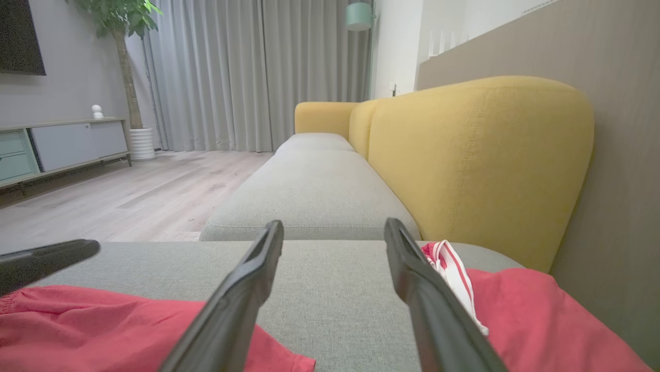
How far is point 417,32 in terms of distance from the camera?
1695 mm

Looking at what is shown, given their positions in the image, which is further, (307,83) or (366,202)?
(307,83)

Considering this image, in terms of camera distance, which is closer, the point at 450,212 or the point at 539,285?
the point at 539,285

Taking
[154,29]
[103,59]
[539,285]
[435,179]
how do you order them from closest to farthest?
1. [539,285]
2. [435,179]
3. [103,59]
4. [154,29]

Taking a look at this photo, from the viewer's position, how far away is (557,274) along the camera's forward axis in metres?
0.607

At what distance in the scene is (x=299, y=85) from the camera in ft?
11.680

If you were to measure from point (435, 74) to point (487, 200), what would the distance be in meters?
1.150

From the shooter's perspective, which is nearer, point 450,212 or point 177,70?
point 450,212

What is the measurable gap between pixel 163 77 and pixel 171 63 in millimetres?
219

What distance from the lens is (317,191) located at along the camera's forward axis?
76.2cm

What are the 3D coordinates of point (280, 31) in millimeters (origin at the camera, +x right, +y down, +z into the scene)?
(-650, -2314, 3304)

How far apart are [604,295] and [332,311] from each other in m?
0.606

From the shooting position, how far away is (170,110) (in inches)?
139.93

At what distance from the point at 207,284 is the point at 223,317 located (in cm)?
29.6

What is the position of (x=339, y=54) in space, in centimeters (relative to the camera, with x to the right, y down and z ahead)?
(12.4, -208.8, 345.6)

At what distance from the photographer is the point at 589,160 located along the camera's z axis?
1.694 ft

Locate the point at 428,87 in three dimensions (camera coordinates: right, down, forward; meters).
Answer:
(0.592, -0.721, 1.517)

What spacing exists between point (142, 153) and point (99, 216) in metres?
1.915

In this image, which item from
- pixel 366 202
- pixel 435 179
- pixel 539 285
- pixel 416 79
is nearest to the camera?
pixel 539 285

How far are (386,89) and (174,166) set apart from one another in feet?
7.918

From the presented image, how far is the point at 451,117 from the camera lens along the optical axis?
1.907 ft

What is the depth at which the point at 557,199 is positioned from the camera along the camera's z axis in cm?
53.9

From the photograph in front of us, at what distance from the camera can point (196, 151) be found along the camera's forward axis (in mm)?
3773
